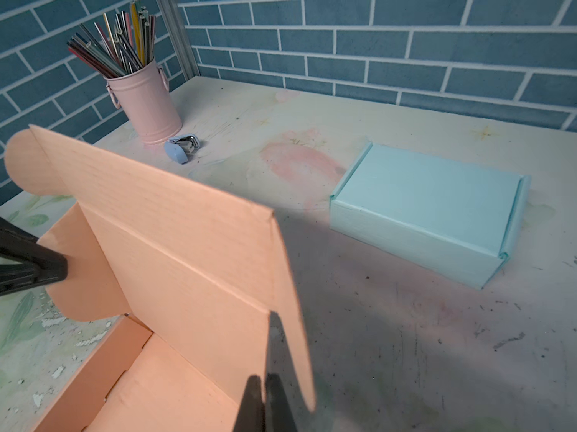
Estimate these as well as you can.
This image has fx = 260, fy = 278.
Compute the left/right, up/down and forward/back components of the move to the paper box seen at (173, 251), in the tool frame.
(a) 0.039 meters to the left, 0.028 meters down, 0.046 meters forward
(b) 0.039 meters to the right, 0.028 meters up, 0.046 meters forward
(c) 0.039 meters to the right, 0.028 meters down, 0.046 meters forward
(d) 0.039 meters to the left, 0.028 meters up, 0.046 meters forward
(d)
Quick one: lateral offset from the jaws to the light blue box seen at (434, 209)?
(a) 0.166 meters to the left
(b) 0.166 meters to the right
(b)
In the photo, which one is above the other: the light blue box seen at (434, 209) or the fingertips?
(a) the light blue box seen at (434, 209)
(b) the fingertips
(a)
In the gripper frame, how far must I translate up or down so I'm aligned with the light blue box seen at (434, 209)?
0.002 meters up
